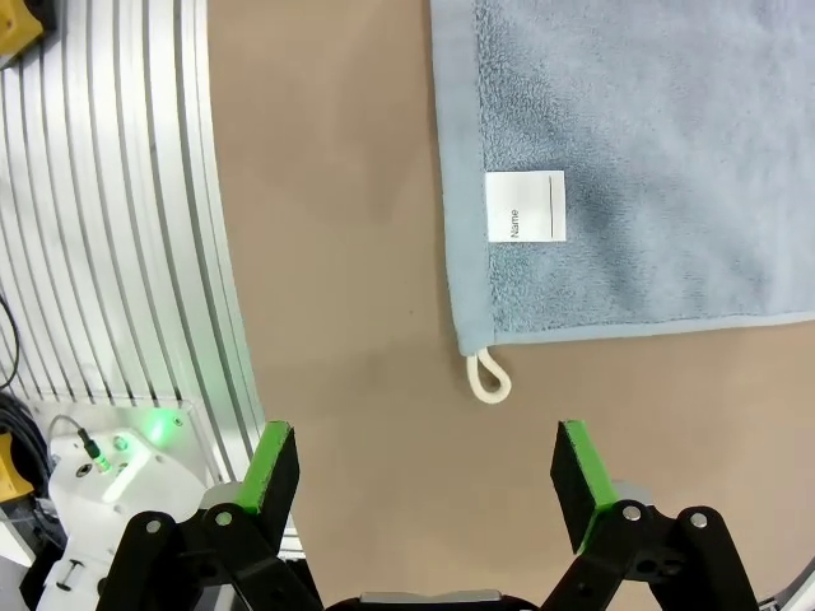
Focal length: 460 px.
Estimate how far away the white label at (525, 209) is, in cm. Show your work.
Physical span ≈ 3.1 cm
Opposite edges: (524, 172), (526, 242)
Span in pixels = √((526 − 524)² + (242 − 172)²) = 70 px
Depth = focal length × physical span / span in pixels = 460 × 3.1 / 70 = 20.4 cm
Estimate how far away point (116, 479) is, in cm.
36.2
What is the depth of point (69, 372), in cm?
39.4
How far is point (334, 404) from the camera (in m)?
0.24
